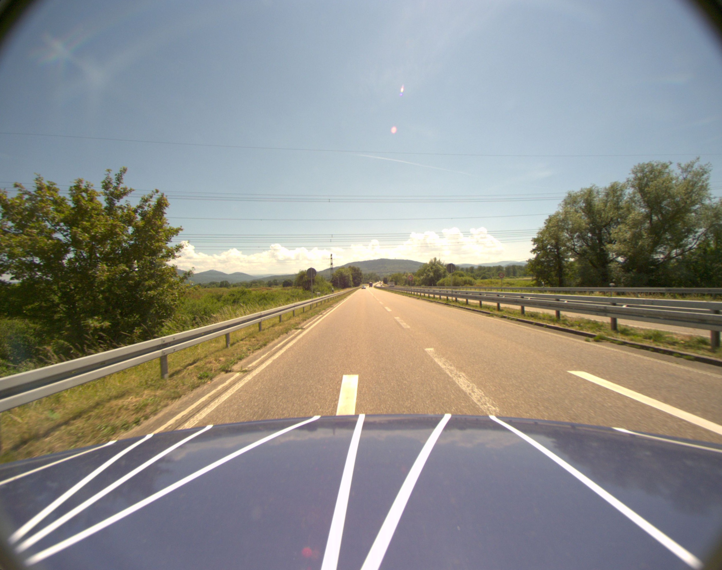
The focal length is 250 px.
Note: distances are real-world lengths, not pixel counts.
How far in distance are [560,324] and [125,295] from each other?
42.8ft

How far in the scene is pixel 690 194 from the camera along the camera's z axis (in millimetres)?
24825

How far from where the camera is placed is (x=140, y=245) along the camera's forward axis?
7219mm

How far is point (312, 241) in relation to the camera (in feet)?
164

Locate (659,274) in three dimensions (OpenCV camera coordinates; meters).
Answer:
(33.80, -1.50, 28.84)

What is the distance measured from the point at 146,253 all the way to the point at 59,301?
2.27 metres

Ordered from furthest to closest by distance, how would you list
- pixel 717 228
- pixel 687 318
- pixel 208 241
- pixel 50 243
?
pixel 208 241 > pixel 717 228 > pixel 50 243 > pixel 687 318

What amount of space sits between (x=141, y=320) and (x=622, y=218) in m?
47.1

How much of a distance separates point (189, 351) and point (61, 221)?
6.20m

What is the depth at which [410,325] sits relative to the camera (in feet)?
30.3

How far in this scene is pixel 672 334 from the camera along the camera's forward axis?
6196mm

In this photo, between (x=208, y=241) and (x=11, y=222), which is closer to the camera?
(x=11, y=222)

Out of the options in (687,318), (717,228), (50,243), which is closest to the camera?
(687,318)

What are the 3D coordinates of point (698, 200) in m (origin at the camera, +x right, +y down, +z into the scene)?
(31.52, -8.20, 23.77)

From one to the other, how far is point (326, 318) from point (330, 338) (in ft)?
16.5

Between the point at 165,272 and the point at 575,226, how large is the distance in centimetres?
3990

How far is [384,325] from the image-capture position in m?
9.41

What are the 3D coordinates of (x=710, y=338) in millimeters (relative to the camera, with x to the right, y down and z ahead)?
(8360, 1227, 6095)

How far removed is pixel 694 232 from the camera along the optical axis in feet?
91.3

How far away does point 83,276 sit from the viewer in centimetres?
647

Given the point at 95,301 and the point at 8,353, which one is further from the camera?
the point at 8,353

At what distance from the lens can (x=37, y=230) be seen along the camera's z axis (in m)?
7.10

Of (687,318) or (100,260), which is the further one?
(100,260)
